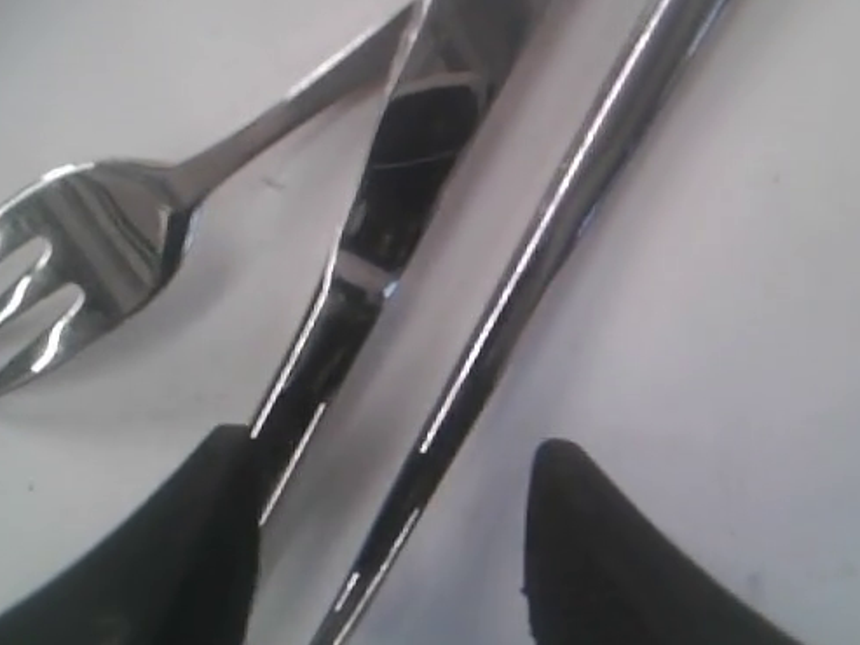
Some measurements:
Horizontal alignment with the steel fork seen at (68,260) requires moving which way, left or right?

Pretty sure it's left.

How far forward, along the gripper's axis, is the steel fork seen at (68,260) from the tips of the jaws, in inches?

I'd say 1.5 inches.

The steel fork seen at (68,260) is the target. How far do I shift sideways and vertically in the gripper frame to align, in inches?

Go 2.1 inches left and 1.2 inches up.

